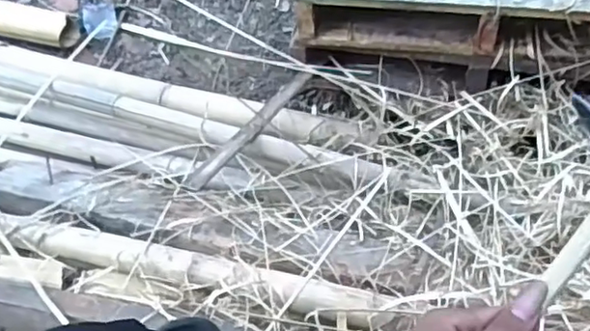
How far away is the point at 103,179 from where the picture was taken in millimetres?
1113

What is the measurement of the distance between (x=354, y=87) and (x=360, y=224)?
327 millimetres

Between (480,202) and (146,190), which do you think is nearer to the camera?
(480,202)

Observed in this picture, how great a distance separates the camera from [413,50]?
1.119m

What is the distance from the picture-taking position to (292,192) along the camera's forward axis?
3.439 ft

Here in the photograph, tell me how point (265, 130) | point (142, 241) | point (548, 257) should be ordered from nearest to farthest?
point (548, 257) < point (142, 241) < point (265, 130)

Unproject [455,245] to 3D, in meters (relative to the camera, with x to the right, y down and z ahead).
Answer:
(0.218, 0.109, 0.869)

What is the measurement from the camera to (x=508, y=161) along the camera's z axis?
98.4 centimetres

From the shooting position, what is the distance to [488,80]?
1.123 metres

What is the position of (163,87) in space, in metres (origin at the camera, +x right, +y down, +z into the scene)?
(-0.265, -0.158, 1.305)

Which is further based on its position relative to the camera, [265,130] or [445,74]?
[445,74]

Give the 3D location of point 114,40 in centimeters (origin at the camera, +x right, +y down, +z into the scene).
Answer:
(-41.2, -28.7, 147.4)

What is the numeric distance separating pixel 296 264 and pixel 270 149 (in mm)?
232

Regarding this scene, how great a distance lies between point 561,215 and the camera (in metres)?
0.897

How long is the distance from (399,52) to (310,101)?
0.283 meters

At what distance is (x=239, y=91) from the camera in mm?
1401

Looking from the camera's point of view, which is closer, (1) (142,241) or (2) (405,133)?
(1) (142,241)

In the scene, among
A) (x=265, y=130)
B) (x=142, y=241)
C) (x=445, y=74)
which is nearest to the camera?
(x=142, y=241)

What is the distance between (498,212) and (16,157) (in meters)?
0.828

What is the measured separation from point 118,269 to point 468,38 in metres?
0.685

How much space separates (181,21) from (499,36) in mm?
761

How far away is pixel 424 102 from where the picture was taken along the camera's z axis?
115.8cm

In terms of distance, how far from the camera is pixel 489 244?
2.880ft
